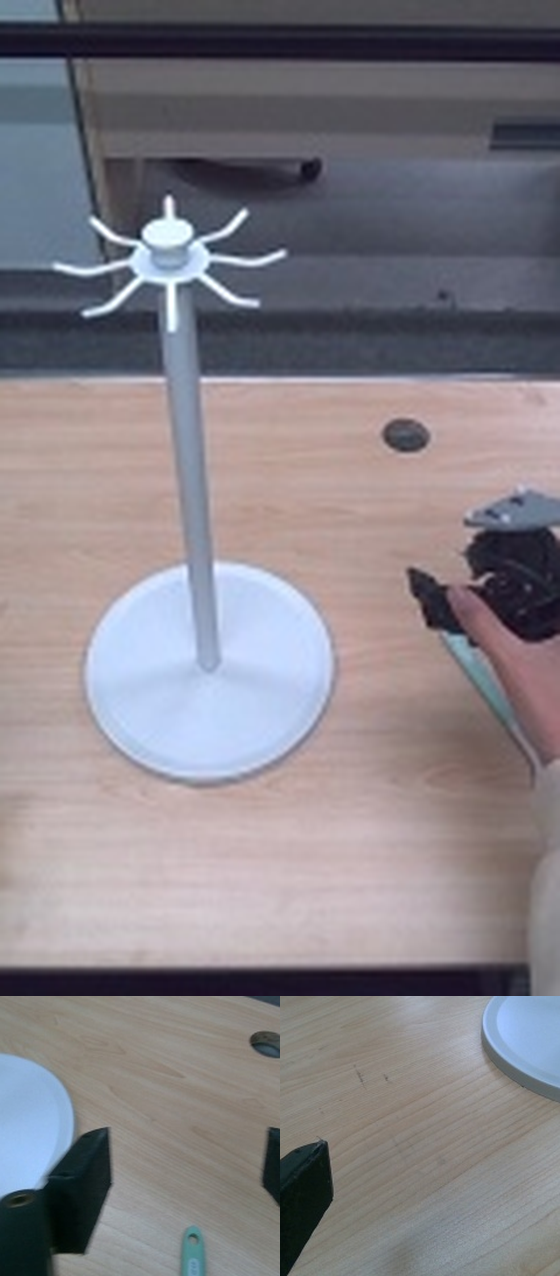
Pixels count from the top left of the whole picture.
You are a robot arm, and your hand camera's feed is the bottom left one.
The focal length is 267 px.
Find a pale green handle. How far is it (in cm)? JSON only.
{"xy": [191, 1255], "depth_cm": 17.2}
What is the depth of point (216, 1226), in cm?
18.9
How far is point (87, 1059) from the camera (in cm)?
28.4
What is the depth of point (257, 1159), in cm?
22.2
